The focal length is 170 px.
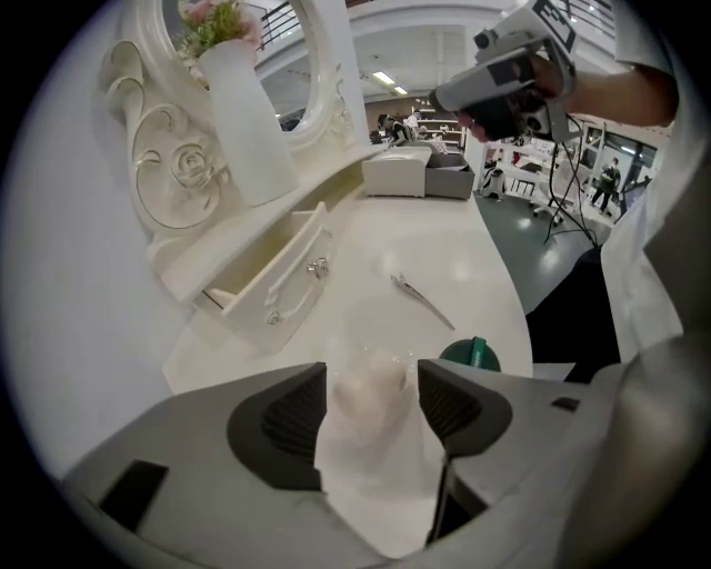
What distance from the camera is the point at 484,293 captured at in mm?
169

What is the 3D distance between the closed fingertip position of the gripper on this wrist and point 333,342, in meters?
0.064

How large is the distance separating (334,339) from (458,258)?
0.187 m

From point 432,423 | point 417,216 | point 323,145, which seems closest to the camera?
point 432,423

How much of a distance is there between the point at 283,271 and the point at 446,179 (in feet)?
1.146

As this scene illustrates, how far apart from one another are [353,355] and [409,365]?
0.168 ft

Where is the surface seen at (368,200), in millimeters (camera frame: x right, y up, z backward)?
(4, 186, -373)

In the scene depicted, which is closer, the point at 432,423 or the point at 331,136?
the point at 432,423

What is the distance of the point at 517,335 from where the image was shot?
0.132 m

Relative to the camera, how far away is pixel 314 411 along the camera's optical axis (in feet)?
0.233

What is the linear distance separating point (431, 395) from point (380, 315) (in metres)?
0.105

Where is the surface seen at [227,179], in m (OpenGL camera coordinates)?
(-0.222, 0.159, -0.197)

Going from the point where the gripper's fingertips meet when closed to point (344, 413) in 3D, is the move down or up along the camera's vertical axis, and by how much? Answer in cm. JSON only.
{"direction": "down", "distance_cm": 5.7}

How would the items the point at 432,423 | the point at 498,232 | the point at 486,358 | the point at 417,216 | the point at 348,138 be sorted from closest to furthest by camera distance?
the point at 432,423 < the point at 486,358 < the point at 417,216 < the point at 348,138 < the point at 498,232

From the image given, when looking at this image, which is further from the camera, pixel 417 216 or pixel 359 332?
pixel 417 216

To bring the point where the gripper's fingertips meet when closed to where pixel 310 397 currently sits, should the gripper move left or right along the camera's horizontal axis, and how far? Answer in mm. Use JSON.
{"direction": "left", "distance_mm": 35}

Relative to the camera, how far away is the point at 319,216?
0.620 feet

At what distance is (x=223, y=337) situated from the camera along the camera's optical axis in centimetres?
17.2

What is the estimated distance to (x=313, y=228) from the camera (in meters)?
0.175

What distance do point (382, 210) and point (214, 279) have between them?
0.302 metres

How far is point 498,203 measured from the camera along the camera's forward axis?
1743mm

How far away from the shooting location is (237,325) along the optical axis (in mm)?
109

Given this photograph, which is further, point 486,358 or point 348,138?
point 348,138

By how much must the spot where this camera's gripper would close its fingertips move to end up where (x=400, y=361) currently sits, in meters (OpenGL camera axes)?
(0.022, -0.020, -0.029)

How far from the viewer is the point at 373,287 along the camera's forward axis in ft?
0.652

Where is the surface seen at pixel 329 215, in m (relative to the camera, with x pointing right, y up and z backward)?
(-0.082, 0.143, -0.353)

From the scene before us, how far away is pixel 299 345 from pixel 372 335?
7.7cm
